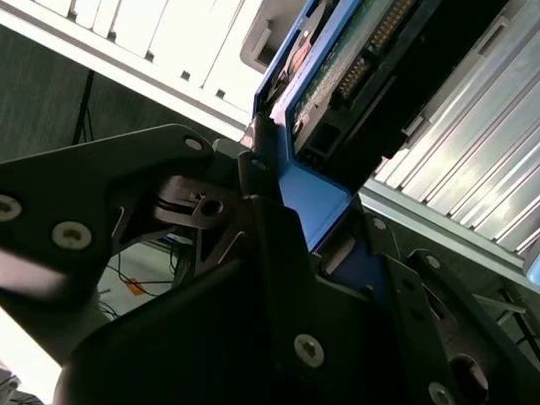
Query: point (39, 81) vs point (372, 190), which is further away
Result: Point (39, 81)
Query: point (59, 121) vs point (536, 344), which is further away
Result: Point (536, 344)
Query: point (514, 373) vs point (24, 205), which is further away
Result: Point (514, 373)
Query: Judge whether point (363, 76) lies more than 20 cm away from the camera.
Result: No
